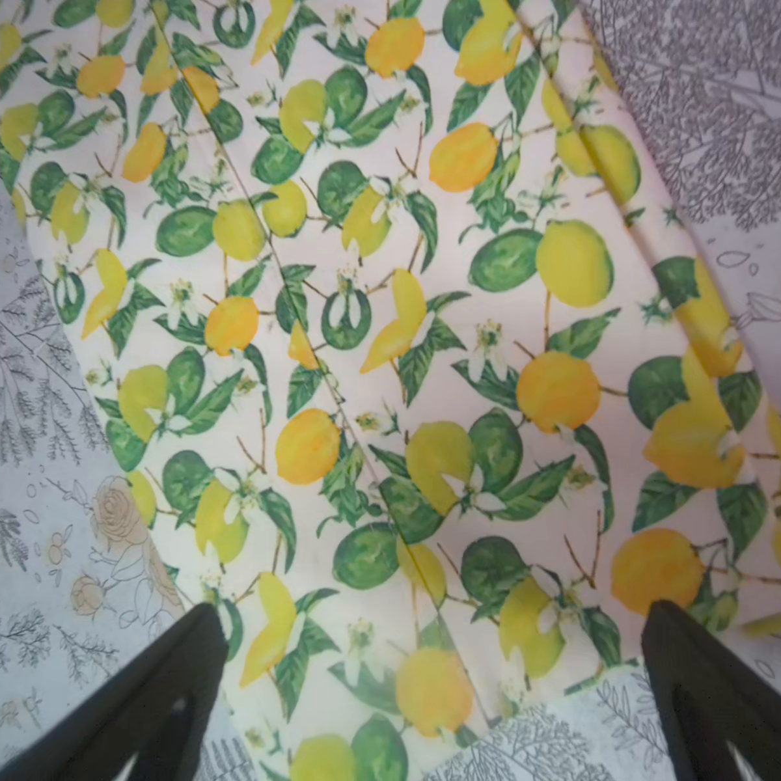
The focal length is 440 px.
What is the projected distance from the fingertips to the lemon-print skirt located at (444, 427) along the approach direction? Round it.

0.06 m

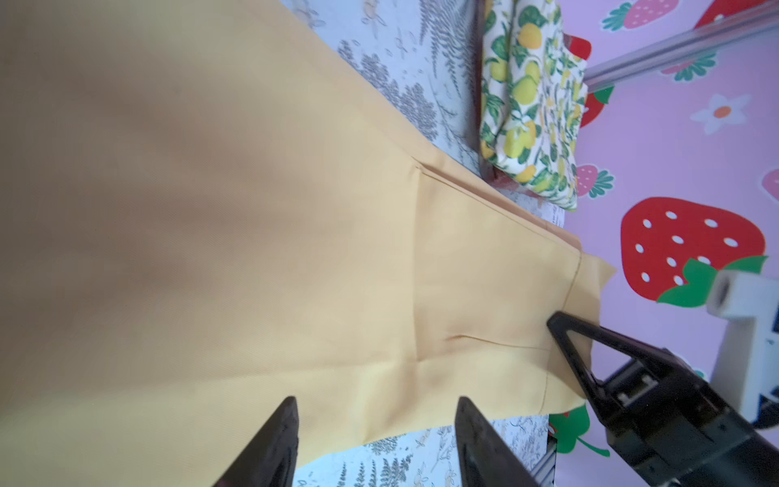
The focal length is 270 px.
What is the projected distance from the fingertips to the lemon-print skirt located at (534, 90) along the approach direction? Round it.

0.22 m

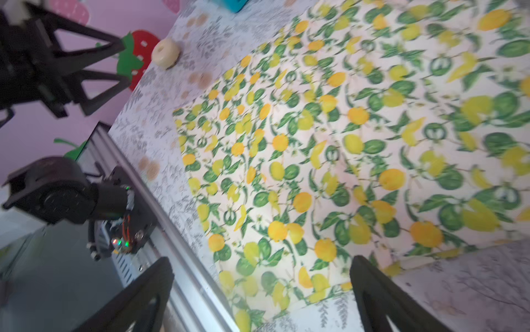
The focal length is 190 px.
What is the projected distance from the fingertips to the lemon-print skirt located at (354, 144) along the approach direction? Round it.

0.15 m

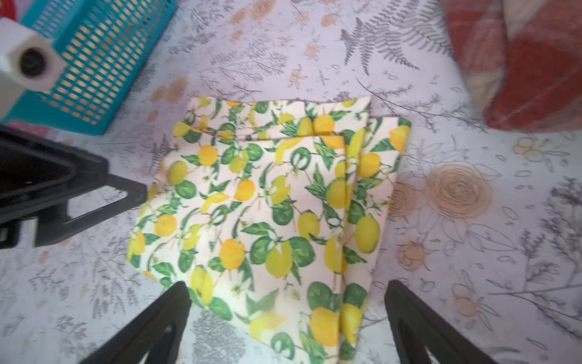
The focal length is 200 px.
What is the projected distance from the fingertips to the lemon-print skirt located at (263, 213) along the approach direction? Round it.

0.09 m

